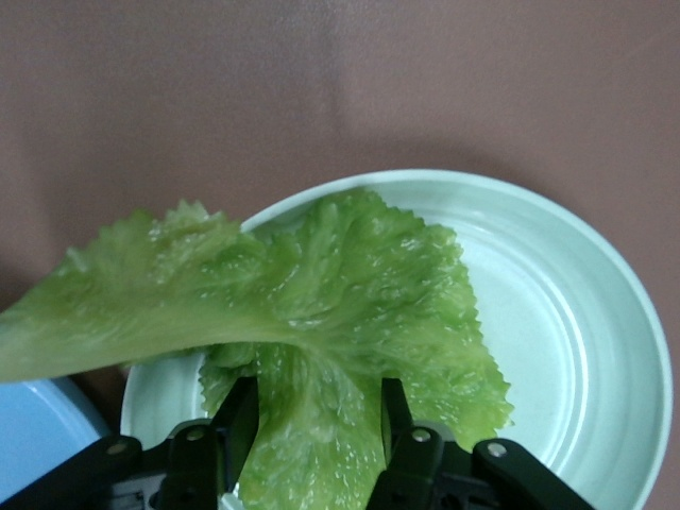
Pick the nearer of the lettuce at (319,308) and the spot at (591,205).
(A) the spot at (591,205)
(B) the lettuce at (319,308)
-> (B) the lettuce at (319,308)
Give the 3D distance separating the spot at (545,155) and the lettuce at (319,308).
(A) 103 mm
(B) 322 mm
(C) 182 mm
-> (A) 103 mm
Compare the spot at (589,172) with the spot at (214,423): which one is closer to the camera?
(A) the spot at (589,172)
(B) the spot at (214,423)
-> (B) the spot at (214,423)
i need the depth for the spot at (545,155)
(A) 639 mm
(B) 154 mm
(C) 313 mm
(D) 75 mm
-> (B) 154 mm
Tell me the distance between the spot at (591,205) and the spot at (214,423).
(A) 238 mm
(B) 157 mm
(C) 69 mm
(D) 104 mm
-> (B) 157 mm
